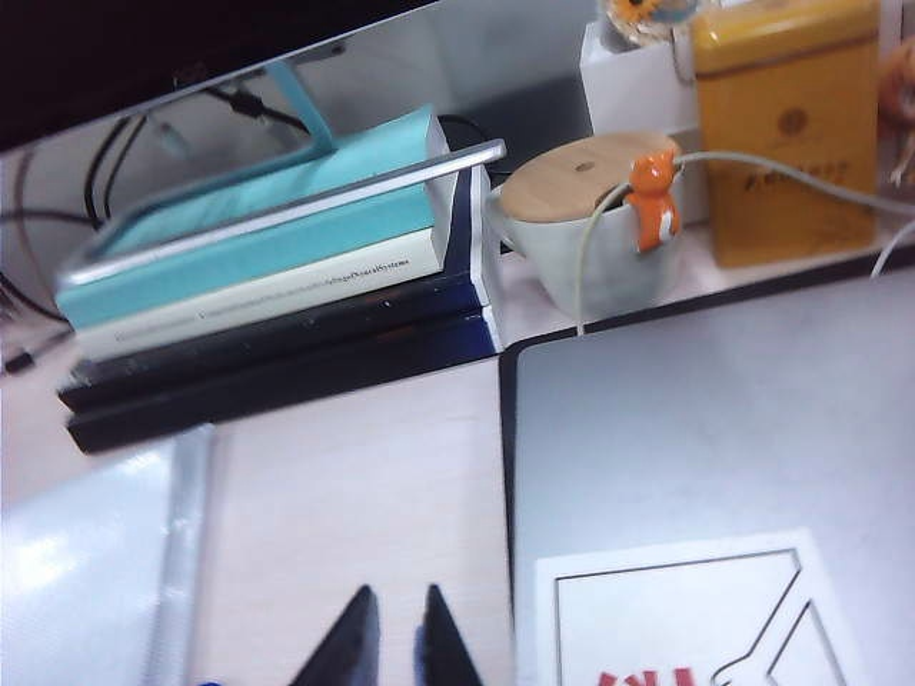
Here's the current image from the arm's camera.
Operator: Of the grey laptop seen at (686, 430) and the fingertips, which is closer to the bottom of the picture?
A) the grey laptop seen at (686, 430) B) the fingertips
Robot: B
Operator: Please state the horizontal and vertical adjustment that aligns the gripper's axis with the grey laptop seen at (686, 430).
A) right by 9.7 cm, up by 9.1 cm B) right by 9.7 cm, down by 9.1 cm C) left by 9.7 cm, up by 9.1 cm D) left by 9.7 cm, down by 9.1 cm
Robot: B
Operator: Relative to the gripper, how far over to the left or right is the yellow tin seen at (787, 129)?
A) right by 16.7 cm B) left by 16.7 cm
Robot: A
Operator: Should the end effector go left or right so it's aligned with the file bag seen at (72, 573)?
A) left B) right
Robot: A
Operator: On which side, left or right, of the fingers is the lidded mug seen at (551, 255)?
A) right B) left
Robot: A
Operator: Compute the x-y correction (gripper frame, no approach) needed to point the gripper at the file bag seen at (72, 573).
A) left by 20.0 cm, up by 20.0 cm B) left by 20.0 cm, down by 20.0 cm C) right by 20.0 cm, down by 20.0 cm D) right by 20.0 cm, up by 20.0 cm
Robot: B
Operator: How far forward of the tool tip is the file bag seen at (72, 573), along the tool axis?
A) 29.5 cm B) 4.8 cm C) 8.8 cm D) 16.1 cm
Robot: D
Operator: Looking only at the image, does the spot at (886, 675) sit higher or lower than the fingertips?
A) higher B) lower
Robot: B
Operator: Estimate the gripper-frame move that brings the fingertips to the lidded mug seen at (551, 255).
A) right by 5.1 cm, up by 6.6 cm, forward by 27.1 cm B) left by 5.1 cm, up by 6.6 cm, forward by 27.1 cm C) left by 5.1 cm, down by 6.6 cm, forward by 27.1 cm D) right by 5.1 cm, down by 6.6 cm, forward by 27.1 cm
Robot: D
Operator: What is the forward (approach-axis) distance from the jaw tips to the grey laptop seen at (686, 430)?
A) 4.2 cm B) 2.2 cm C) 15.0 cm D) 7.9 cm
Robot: C
